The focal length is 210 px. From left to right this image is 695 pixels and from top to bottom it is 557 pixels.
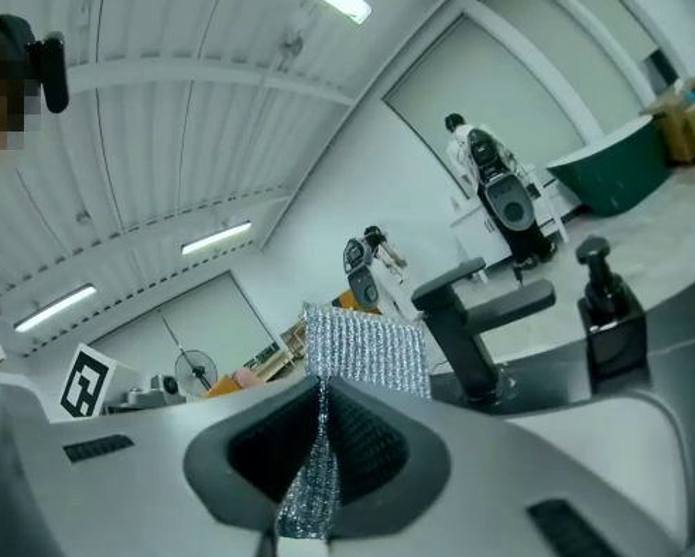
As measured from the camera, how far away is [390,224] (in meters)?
2.920

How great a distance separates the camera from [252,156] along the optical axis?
226.2 centimetres

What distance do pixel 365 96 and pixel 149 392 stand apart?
336.3cm

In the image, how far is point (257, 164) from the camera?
2479 millimetres

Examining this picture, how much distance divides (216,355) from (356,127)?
4.545m

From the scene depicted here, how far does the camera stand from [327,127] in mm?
2614

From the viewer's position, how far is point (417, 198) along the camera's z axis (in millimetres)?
2601

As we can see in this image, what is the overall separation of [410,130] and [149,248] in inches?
149.42

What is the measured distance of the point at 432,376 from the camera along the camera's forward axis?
1.206ft

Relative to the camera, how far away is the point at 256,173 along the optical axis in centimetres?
261.1

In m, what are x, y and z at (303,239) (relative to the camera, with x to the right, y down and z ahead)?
(-0.845, -0.749, 3.973)

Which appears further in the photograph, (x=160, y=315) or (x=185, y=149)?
(x=160, y=315)

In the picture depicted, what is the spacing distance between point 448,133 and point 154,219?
3.645 metres

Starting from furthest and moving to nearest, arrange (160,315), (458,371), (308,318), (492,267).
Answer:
(160,315) → (492,267) → (458,371) → (308,318)

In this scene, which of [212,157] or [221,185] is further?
[221,185]

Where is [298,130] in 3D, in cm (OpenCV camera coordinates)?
(-59.7, -193.5, 239.7)

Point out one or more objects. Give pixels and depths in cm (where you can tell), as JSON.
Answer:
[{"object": "scrubber", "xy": [363, 351], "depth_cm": 12.9}, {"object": "dispenser", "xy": [608, 303]}]

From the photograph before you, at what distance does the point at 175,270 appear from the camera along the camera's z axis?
3.226 metres
